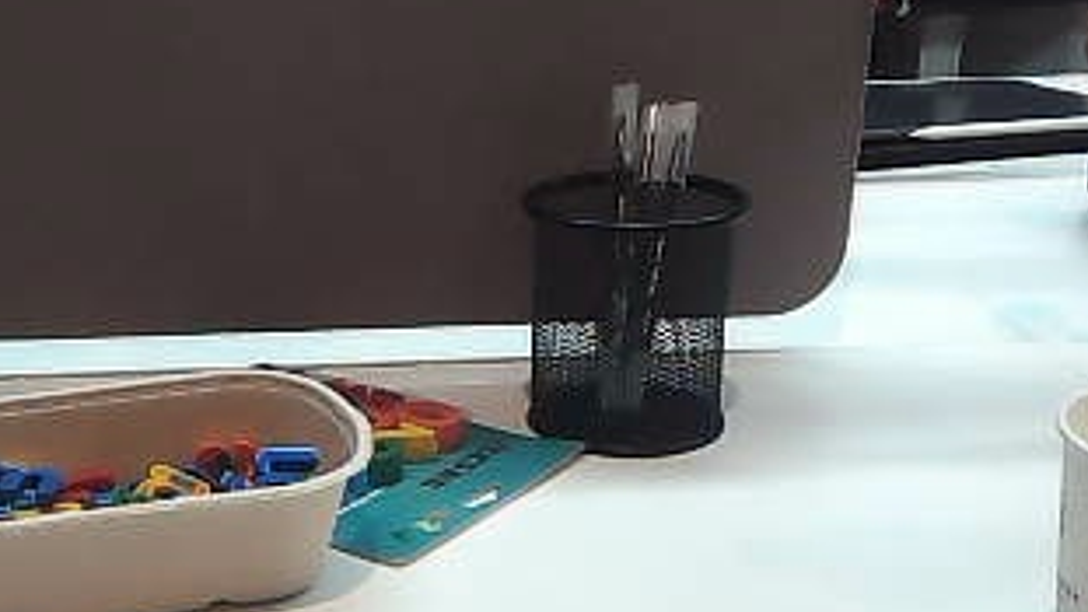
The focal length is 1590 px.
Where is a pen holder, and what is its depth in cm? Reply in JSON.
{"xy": [627, 271], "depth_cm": 61.9}
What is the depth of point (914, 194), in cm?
103.8
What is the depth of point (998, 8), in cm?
103.8
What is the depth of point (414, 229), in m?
0.71
